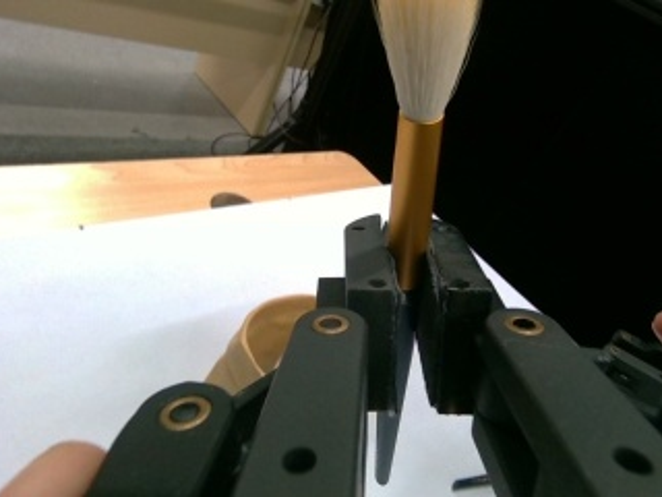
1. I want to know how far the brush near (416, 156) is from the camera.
roughly 0.085 metres
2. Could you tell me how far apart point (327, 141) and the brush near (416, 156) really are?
roughly 1.528 metres
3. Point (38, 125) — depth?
roughly 1.483 metres
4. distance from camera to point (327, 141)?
roughly 1.571 metres
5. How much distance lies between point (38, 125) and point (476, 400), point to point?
roughly 1.754 metres
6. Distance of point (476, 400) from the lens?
roughly 0.082 metres
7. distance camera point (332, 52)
roughly 1.471 metres
